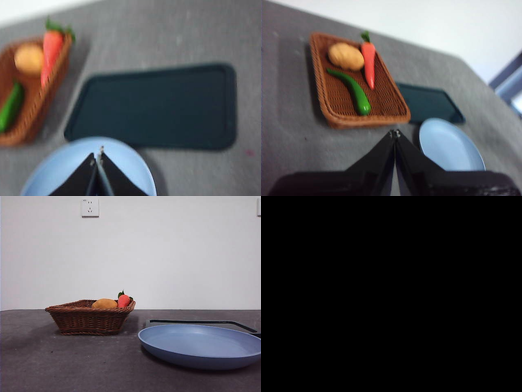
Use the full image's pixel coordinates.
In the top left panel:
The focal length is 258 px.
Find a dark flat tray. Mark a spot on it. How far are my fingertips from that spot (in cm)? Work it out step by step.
Where the fingertips would meet: at (99, 171), depth: about 12.3 cm
Dark flat tray: at (161, 107), depth: about 41.8 cm
Ahead = object depth - fingertip depth = 41.8 - 12.3 = 29.5 cm
Right of the fingertips: about 10.3 cm
Down from the fingertips: about -3.3 cm
Distance = sqrt(ahead^2 + right^2 + down^2) = sqrt(29.5^2 + 10.3^2 + (-3.3)^2) = 31.4 cm
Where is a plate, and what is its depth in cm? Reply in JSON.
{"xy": [59, 173], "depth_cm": 41.5}
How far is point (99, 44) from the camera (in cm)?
60.3
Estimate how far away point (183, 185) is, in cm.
33.4
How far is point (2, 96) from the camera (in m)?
0.61
